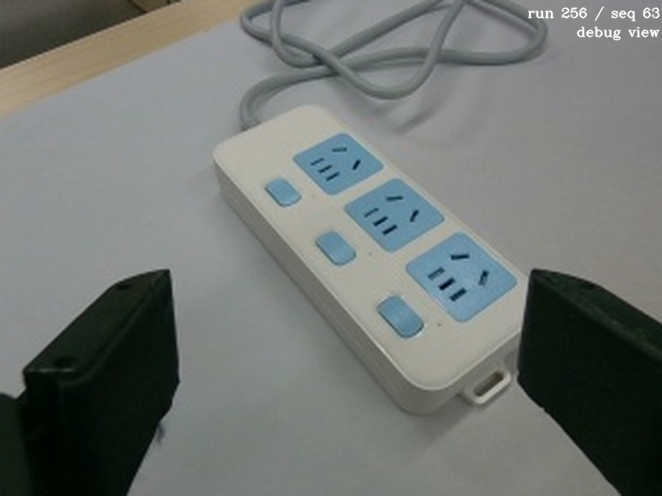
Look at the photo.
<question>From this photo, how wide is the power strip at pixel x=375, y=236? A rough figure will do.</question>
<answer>approx. 3 inches</answer>
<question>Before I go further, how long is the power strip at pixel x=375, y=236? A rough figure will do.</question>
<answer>approx. 7 inches</answer>
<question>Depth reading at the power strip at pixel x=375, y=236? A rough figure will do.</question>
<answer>approx. 9 inches</answer>
